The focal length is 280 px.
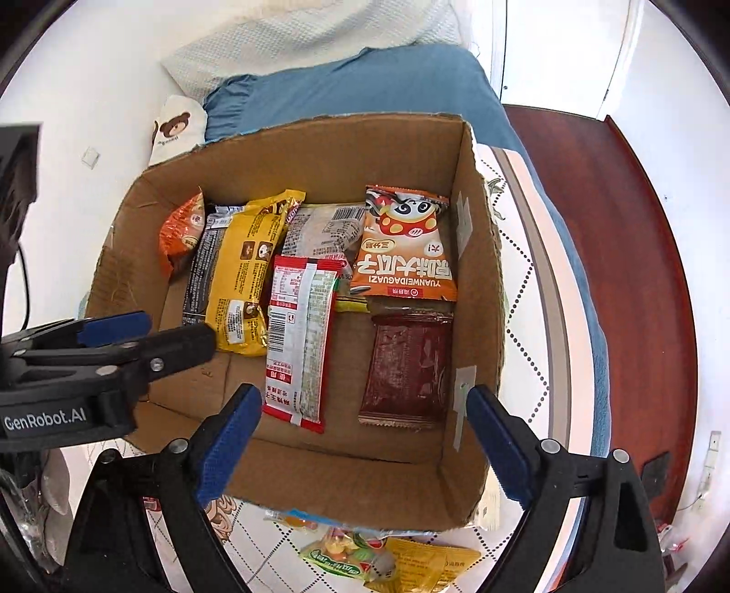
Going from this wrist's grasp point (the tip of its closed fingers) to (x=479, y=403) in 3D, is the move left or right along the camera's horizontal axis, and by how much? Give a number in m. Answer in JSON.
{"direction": "right", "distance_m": 0.044}

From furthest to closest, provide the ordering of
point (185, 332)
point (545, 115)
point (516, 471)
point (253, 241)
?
point (545, 115), point (253, 241), point (185, 332), point (516, 471)

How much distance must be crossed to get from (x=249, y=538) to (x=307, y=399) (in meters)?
0.194

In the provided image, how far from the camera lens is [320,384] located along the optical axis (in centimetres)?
20.7

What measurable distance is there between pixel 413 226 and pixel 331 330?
0.101 m

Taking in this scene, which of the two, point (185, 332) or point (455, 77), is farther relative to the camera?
point (455, 77)

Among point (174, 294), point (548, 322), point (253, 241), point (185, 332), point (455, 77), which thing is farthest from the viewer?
point (455, 77)

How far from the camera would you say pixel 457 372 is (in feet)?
0.593

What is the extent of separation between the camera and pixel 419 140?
18.1 centimetres

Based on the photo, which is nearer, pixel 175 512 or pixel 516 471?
pixel 175 512

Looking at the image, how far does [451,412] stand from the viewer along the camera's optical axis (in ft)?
0.597

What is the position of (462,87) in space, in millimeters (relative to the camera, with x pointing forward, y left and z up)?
(707, -347, 773)

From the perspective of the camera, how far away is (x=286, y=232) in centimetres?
23.9

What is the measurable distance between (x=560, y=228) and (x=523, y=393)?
188 millimetres

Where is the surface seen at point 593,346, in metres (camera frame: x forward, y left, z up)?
(0.184, -0.202, -0.032)

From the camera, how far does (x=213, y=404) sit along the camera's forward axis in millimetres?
236

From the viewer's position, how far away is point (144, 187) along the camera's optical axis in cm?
22.3

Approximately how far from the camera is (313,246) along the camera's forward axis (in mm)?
216

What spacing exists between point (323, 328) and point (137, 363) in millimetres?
141

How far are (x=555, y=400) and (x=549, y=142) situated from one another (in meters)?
1.600

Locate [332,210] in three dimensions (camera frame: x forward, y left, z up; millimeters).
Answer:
(239, 27, 88)

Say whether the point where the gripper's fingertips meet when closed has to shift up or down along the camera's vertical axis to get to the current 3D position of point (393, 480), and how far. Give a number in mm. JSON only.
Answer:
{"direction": "down", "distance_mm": 73}

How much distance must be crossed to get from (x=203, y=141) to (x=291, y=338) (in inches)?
48.68

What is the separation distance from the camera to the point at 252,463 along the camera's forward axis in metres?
0.159

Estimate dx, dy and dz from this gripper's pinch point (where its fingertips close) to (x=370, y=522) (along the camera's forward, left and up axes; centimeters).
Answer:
(-2.9, -0.2, -5.9)

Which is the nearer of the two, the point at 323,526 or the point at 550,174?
the point at 323,526

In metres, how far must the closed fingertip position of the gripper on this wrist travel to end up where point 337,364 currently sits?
0.096
